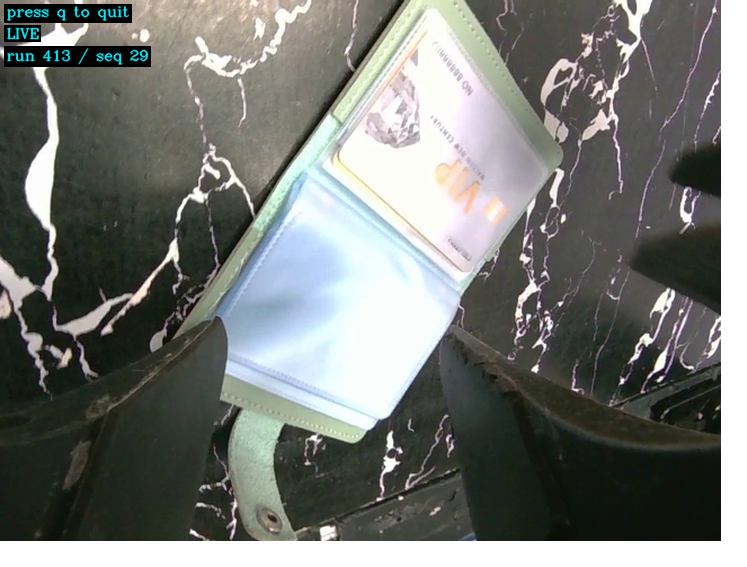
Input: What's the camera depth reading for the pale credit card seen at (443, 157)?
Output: 18.4 cm
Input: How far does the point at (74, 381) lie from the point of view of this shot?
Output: 14.7 cm
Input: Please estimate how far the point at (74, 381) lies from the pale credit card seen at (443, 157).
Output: 14.7 cm
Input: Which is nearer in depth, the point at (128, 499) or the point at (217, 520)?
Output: the point at (128, 499)
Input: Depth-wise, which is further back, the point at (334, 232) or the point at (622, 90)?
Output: the point at (622, 90)
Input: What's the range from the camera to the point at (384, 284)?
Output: 18.5 cm
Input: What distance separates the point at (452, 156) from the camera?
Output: 18.6 cm
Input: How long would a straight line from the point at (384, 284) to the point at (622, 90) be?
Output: 15.1 cm
